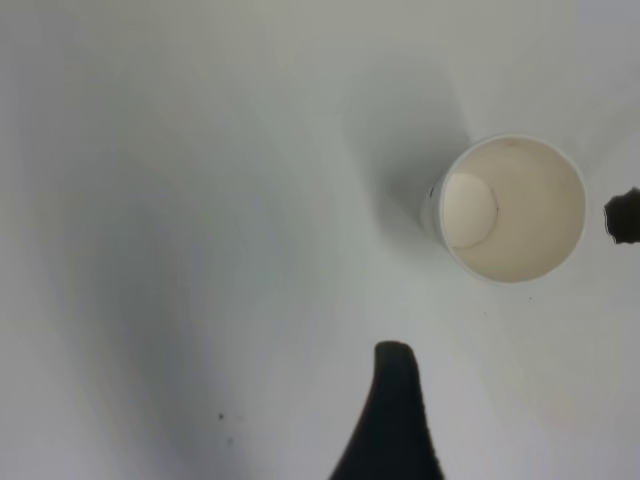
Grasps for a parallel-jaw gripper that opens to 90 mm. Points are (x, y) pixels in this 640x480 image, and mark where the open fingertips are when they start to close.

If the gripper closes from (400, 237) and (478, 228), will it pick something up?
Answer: Yes

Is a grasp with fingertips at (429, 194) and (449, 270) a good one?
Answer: No

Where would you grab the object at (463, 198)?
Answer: [[489, 190], [503, 298]]

